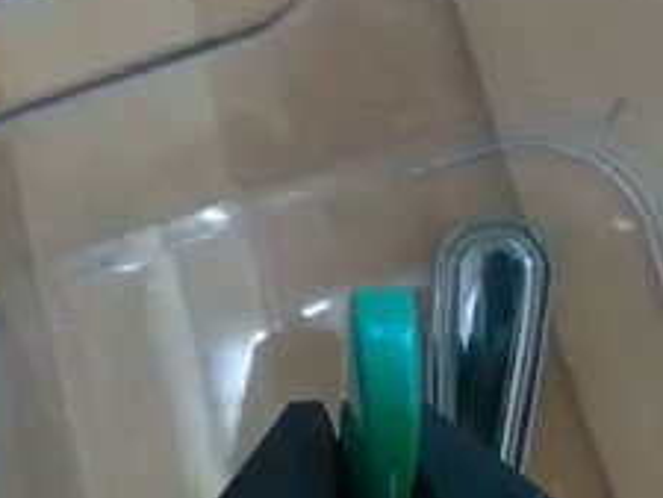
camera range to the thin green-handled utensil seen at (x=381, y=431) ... 8.6 cm.
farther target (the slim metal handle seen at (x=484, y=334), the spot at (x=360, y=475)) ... The slim metal handle seen at (x=484, y=334).
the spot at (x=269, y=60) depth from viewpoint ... 18.5 cm.
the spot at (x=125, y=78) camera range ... 19.0 cm.
